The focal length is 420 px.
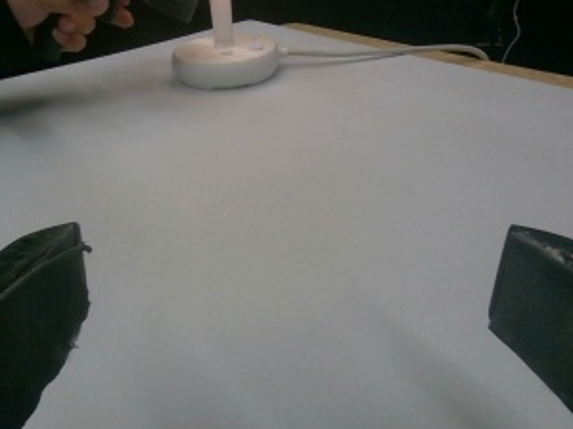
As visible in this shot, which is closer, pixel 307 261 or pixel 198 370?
pixel 198 370

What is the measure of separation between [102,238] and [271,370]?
5.22 inches

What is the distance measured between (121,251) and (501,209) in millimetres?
222

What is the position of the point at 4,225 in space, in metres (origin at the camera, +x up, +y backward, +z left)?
(-0.007, -0.248, 0.180)

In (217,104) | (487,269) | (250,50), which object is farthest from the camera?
(250,50)

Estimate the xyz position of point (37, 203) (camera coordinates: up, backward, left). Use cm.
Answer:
(0.7, -26.7, 16.9)

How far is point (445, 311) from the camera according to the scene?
196 millimetres

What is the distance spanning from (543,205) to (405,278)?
0.110m

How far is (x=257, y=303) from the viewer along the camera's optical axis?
198 mm

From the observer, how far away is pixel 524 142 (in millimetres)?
322

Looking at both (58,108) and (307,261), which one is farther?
(58,108)

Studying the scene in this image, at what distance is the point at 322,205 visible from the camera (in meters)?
0.261

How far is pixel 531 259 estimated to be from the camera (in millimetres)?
83

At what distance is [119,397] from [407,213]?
0.183 m

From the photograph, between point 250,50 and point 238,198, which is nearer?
point 238,198

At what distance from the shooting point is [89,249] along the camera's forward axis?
0.720 feet

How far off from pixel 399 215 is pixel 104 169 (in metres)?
0.211

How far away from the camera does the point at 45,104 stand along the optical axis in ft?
1.349

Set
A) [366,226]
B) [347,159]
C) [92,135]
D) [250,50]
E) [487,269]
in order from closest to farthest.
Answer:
1. [487,269]
2. [366,226]
3. [347,159]
4. [92,135]
5. [250,50]

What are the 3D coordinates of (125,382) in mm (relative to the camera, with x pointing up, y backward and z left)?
(-69, -164, 66)

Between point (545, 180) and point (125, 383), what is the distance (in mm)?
273

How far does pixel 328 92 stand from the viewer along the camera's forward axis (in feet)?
1.350

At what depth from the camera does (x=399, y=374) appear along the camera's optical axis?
0.169m
